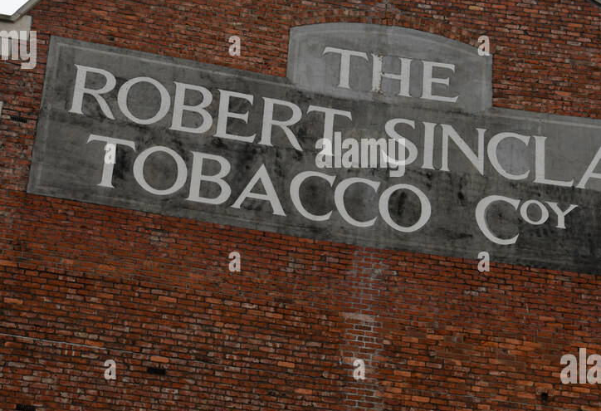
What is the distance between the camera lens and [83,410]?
62.2 ft

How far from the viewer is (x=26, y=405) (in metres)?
18.9

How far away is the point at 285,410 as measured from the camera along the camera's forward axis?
19.4m

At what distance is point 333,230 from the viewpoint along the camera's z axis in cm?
2058

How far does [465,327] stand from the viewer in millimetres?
20155

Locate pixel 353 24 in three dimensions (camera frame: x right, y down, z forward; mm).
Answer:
(810, -2782, 22025)

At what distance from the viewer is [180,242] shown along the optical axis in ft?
66.2

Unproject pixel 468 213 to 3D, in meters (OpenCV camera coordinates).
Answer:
(2.45, 0.12, 20.87)

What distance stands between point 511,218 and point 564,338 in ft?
6.35

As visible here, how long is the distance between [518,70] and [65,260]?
295 inches

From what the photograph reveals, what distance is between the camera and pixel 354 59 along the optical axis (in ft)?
71.4

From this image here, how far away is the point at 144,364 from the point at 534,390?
5369 millimetres

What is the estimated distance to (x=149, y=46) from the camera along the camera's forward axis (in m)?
21.4

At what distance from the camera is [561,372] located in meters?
20.0

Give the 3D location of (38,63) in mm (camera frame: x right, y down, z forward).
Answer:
(-3818, -2072, 21098)

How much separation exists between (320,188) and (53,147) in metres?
3.84

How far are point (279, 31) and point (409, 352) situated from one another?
5.39 m

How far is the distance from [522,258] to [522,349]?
1388mm
